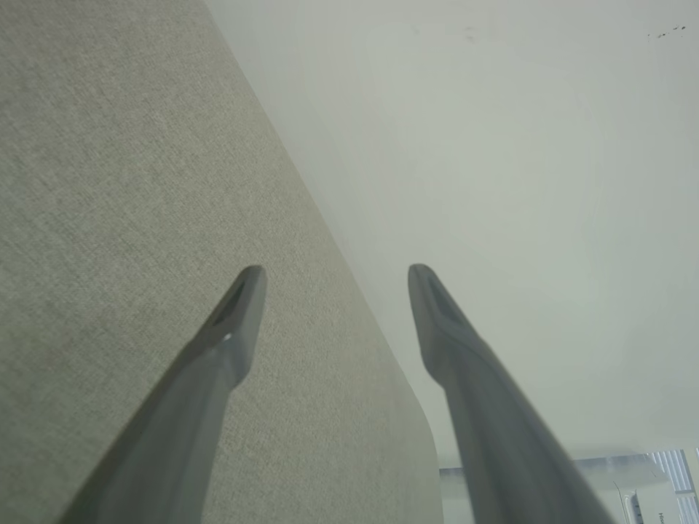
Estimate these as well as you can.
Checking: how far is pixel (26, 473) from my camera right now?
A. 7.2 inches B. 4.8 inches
B. 4.8 inches
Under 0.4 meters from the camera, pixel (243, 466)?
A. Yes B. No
A. Yes
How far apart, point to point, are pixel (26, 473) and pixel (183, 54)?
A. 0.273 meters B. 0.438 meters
A. 0.273 meters
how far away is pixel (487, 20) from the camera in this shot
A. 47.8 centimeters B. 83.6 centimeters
A. 47.8 centimeters
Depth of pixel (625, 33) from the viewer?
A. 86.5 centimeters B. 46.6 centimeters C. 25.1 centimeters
B. 46.6 centimeters
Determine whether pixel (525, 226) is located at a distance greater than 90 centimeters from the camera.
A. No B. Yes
A. No
